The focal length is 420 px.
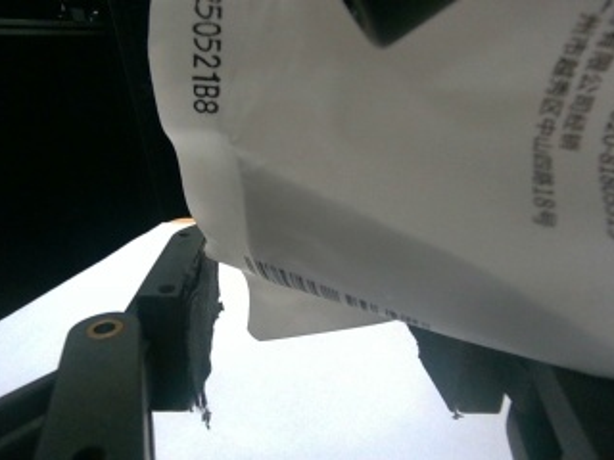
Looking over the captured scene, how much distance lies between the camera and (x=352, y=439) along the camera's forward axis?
217 millimetres

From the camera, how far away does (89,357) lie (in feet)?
0.20

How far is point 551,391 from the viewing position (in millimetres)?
60

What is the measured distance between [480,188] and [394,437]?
19.9cm

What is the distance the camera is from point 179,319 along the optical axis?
0.07m

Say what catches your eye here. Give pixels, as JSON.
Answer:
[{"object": "white pouch", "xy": [442, 144]}]

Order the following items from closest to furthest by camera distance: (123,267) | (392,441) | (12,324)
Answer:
(392,441) < (12,324) < (123,267)

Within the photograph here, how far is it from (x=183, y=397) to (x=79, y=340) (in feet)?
0.08

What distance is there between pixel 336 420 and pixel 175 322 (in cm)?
18.4

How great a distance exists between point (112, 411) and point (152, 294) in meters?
0.02

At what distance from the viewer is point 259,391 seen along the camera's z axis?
10.00 inches

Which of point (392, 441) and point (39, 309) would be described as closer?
point (392, 441)

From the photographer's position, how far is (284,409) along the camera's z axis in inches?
9.43

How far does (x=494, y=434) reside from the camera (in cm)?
21.5

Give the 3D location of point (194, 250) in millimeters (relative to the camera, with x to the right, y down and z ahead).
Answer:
(-25, 4, 89)

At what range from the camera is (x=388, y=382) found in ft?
0.83

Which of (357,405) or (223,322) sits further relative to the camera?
(223,322)

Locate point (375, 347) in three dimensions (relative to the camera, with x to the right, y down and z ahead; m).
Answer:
(0.045, 0.079, 0.283)
